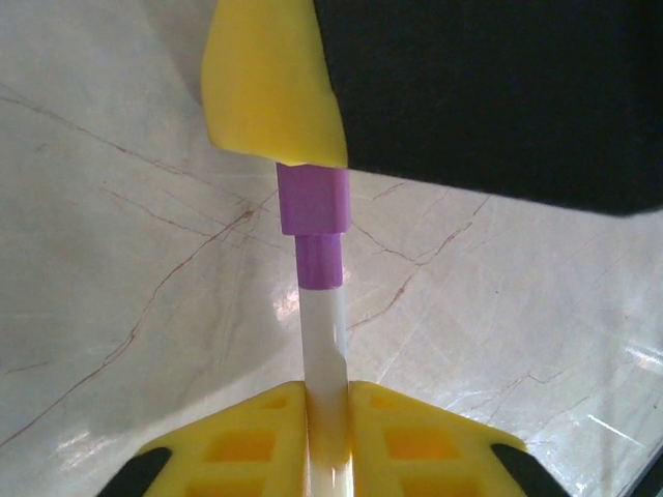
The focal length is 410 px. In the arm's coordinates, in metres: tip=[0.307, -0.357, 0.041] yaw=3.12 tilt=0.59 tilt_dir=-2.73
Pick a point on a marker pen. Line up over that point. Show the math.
Marker pen: at (323, 331)
Spot straight below the gripper: (328, 403)
Error right in the picture ≈ -0.003 m
Error up in the picture ≈ 0.020 m
Picture right, in the arm's axes = (cos(yaw), sin(yaw)) = (cos(3.12), sin(3.12)) = (-1.000, 0.022)
Picture up, in the arm's axes = (-sin(yaw), cos(yaw)) = (-0.022, -1.000)
Move = error right × picture right + error up × picture up = -0.003 × (-1.000, 0.022) + 0.020 × (-0.022, -1.000) = (0.003, -0.020) m
Goal = tip + move = (0.307, -0.357) + (0.003, -0.020) = (0.310, -0.377) m
Distance to move = √(0.003² + (-0.020)²) = 0.02022 m
Lined up to begin with (within 0.02 m)? 0.02022 ≥ 0.02, so no
